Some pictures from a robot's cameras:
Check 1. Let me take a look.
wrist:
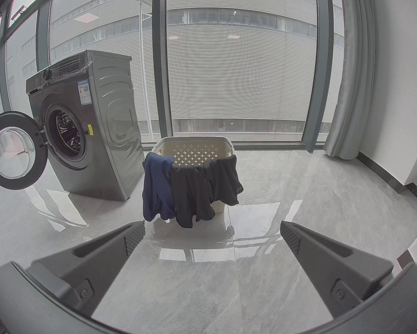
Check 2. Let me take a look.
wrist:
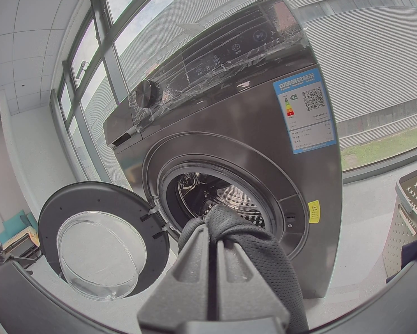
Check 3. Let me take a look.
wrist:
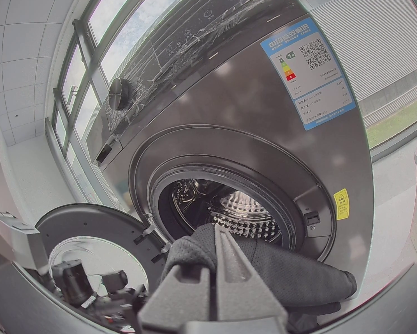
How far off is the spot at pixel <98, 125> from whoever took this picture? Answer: 0.302m
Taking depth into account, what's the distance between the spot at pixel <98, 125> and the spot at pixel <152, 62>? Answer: 0.244m
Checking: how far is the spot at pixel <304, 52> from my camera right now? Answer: 0.104m
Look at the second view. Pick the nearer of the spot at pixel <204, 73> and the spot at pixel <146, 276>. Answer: The spot at pixel <204, 73>
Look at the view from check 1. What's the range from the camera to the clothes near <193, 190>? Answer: 0.622m
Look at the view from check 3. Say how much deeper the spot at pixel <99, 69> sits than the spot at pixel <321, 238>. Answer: 0.981m
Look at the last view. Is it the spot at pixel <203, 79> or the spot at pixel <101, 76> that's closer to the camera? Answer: The spot at pixel <203, 79>
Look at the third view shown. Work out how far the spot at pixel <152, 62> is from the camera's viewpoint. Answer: 0.170m
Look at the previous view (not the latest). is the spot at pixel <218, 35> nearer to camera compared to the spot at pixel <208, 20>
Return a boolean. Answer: True
